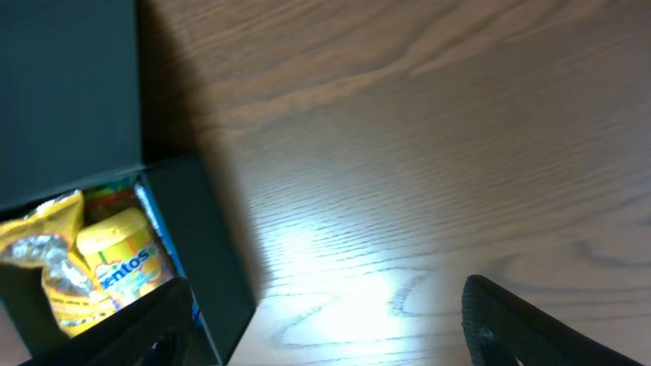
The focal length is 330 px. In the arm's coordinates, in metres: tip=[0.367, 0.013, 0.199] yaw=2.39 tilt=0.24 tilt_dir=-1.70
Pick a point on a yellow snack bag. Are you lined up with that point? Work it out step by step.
Yellow snack bag: at (37, 237)
Going straight down, the gripper lands at: (357, 167)
Error right in the image ≈ -0.268 m
Error up in the image ≈ -0.057 m
Image right, in the arm's axes = (cos(yaw), sin(yaw)) = (cos(2.39), sin(2.39)) = (-0.731, 0.683)
Image up, in the arm's axes = (-sin(yaw), cos(yaw)) = (-0.683, -0.731)
Move = error right × image right + error up × image up = -0.268 × (-0.731, 0.683) + (-0.057) × (-0.683, -0.731) = (0.235, -0.141) m
Goal = tip + move = (0.367, 0.013) + (0.235, -0.141) = (0.602, -0.128) m
Length of the move = √(0.235² + (-0.141)²) = 0.274 m
Lined up (within 0.02 m)? 0.274 ≥ 0.02, so no
